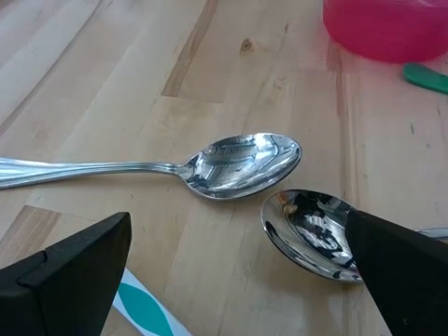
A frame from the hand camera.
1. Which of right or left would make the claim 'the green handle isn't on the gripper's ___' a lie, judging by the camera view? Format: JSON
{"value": "right"}
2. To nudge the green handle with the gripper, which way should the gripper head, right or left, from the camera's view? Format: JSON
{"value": "right"}
